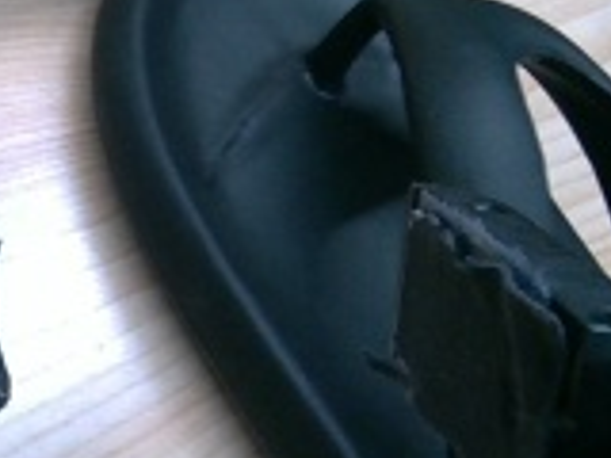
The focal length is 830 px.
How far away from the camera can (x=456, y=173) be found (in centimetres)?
17.6

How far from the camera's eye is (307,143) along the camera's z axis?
21.6 centimetres

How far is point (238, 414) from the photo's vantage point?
0.191m

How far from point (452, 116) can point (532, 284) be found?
99 mm

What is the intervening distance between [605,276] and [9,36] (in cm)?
16.1

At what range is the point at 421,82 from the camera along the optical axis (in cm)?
18.5

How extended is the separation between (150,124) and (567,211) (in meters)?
0.150

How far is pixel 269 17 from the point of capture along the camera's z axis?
8.84 inches

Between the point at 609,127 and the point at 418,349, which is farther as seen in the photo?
the point at 609,127

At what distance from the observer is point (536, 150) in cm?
18.3

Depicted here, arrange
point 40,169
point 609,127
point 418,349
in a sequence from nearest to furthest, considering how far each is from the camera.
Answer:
point 418,349, point 40,169, point 609,127

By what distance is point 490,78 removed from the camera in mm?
187

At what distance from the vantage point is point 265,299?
0.590ft

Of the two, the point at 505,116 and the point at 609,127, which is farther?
the point at 609,127

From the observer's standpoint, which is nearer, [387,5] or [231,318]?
[231,318]

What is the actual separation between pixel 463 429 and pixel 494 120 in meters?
0.099

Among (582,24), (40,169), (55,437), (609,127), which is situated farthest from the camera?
(582,24)

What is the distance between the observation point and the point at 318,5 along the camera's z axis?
9.28 inches

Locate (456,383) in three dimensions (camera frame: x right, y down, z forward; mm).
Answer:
(16, 17, 97)

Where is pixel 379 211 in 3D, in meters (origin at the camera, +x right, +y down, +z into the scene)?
(0.017, -0.004, 0.218)

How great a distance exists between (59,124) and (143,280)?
0.044 m

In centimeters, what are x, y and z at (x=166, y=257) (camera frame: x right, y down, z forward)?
(-3.1, 0.6, 18.2)

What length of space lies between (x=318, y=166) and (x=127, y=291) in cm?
5.9
